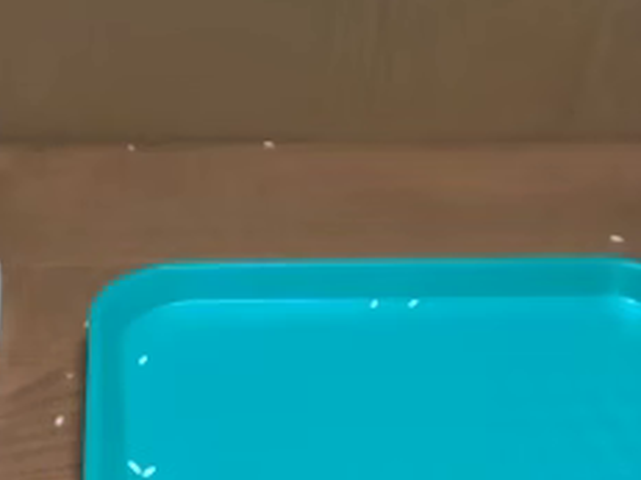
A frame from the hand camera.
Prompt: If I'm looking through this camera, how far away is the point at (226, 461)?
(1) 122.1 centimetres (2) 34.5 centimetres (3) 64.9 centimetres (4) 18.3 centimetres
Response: 2

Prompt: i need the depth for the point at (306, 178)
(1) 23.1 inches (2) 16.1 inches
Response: 1

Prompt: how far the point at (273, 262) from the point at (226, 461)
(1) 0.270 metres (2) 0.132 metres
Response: 2

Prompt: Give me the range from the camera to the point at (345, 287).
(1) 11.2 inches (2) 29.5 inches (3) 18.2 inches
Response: 3

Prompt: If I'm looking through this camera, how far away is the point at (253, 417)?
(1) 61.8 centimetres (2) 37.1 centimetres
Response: 2

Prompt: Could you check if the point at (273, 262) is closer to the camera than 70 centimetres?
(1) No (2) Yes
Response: 2

